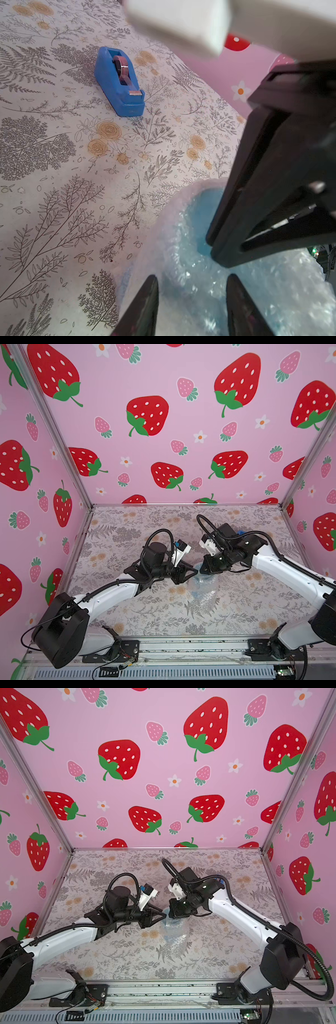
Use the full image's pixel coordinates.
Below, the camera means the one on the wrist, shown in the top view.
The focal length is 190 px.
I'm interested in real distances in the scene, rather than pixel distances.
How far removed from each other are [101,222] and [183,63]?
47.0 cm

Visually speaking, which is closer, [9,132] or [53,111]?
[9,132]

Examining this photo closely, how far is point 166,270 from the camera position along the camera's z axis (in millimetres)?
98

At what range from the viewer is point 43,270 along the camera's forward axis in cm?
20.8

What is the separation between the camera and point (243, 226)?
0.083 metres

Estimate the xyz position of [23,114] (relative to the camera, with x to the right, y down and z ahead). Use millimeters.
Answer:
(-190, -67, 287)

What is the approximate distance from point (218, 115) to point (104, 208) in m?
0.356

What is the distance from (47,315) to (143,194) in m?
0.153

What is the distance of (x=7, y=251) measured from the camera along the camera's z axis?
0.207 metres

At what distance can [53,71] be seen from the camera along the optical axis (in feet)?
1.136

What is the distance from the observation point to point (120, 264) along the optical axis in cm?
23.1

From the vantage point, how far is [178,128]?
15.57 inches

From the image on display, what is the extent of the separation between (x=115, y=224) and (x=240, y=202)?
202 mm

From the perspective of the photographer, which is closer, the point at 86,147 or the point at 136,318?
the point at 136,318

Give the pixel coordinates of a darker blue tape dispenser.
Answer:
[118,84]

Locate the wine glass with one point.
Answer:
(205,204)

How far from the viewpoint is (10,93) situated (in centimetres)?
29.7

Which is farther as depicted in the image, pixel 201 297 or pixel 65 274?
pixel 65 274

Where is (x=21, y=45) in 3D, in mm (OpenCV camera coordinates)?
(-233, -186, 350)
